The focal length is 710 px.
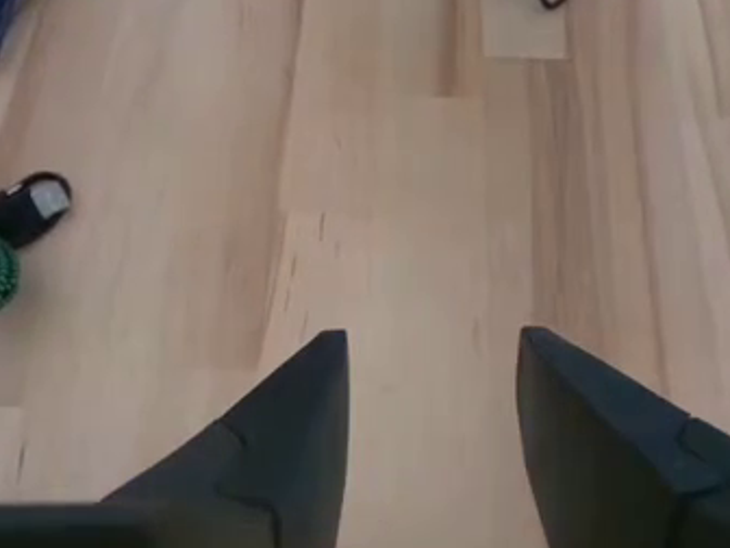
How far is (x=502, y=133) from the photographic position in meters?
0.33

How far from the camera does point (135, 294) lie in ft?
0.98

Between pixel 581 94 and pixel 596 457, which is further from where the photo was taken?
pixel 581 94

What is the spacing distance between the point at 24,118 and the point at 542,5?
265 mm

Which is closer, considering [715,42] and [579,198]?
[579,198]

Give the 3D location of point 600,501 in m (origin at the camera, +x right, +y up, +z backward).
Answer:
(0.026, -0.025, -0.078)

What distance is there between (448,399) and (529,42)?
7.31 inches

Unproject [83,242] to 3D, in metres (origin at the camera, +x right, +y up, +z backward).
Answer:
(-0.123, 0.014, -0.309)

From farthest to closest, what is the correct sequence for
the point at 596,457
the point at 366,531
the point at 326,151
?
the point at 326,151, the point at 366,531, the point at 596,457

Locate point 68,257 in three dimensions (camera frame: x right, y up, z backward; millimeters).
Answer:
(-129, 7, -306)

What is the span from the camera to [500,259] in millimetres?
301

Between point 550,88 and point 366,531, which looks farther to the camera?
point 550,88

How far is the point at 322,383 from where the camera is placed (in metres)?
0.08

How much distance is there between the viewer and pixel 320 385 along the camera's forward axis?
0.270 ft

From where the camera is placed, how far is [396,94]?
1.103ft

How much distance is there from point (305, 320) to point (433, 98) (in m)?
0.13

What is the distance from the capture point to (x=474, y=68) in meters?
0.34

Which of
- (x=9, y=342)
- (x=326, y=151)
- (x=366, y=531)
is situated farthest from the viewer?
(x=326, y=151)

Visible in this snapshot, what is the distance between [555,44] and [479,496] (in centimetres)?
22.0

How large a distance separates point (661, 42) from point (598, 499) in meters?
0.33

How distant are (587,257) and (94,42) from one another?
264mm

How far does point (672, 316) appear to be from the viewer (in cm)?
28.9

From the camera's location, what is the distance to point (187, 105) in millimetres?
337
